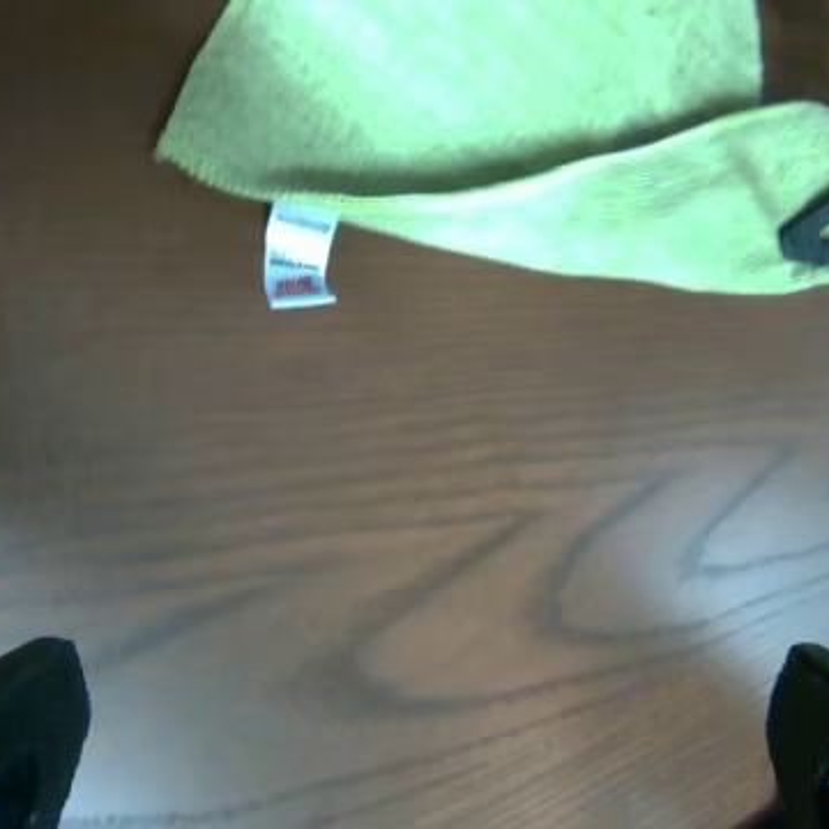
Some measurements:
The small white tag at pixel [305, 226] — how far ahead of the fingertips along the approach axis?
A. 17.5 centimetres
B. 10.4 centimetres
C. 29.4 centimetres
A. 17.5 centimetres

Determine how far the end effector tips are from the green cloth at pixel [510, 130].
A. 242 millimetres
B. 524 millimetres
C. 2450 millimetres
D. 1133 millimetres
A. 242 millimetres

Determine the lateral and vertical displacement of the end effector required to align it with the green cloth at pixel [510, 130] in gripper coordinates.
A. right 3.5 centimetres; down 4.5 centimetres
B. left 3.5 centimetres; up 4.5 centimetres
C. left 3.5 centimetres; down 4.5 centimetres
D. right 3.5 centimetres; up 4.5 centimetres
D. right 3.5 centimetres; up 4.5 centimetres

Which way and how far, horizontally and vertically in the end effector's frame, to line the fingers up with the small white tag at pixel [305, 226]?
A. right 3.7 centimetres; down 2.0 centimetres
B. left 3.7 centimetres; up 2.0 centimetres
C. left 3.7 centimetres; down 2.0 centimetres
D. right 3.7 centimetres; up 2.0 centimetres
B. left 3.7 centimetres; up 2.0 centimetres

